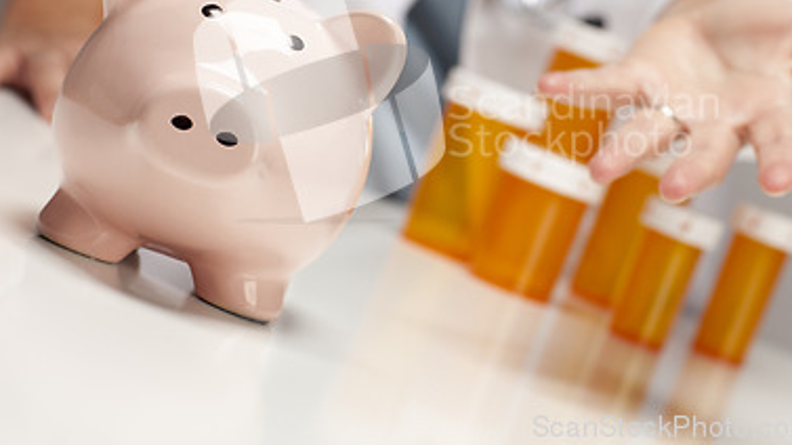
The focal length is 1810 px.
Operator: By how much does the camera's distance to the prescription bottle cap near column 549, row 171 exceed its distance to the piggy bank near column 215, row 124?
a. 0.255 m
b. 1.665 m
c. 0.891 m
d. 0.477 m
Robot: a
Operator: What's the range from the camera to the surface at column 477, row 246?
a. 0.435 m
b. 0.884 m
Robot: b
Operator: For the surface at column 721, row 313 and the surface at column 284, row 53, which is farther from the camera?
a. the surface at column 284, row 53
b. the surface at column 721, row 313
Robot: b
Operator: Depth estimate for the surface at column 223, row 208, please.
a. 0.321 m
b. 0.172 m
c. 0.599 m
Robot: c
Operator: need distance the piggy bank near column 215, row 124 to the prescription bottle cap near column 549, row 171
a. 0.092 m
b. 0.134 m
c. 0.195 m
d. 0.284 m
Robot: d
